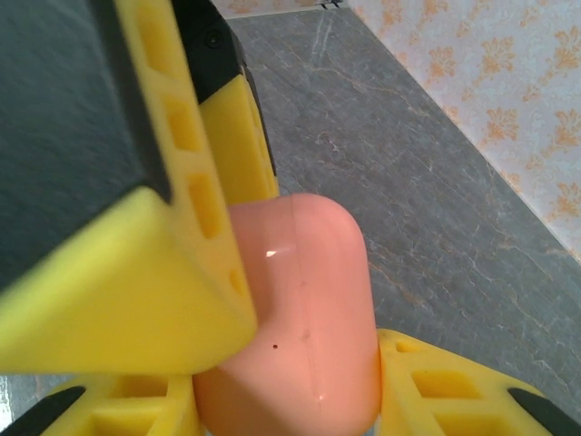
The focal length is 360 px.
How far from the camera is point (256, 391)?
7.2cm

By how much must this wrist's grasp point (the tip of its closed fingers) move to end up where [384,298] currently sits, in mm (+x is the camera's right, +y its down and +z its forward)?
(96, 54, 285)

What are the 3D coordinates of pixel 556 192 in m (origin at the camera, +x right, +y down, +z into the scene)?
(0.358, -0.031, 0.480)

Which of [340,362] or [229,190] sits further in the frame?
[229,190]

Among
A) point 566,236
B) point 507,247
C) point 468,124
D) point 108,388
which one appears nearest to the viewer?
point 108,388

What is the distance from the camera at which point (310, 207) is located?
0.076 m

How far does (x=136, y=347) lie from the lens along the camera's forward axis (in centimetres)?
5.0

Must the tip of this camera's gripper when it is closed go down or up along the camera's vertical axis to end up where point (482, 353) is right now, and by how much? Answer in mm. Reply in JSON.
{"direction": "down", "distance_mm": 110}

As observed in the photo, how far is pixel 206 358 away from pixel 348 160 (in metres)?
0.428

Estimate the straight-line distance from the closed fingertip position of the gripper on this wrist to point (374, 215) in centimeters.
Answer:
35.4

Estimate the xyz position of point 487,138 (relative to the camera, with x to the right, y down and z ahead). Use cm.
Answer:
(29.7, -11.7, 54.0)

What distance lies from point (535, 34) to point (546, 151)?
0.149 m

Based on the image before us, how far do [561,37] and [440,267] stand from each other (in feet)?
1.028

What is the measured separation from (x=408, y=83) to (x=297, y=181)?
29.9 centimetres

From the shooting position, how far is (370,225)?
42.3 cm

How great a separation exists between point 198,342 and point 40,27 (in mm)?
45

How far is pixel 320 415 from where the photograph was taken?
71mm

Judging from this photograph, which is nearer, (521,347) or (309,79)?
(521,347)

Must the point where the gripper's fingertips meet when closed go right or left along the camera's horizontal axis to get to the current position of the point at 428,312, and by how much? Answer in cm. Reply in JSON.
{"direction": "right", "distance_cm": 14.3}

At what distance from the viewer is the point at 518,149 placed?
506 millimetres

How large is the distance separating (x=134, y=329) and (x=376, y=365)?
1.99 inches

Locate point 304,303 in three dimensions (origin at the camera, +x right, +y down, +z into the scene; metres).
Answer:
(0.002, 0.018, 0.072)

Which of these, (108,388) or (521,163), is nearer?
(108,388)

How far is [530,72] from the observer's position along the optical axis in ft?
1.518

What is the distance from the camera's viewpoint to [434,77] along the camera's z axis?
58.9cm

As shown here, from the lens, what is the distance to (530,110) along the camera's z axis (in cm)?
47.7

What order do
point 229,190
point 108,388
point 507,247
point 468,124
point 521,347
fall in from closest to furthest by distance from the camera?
point 108,388, point 229,190, point 521,347, point 507,247, point 468,124
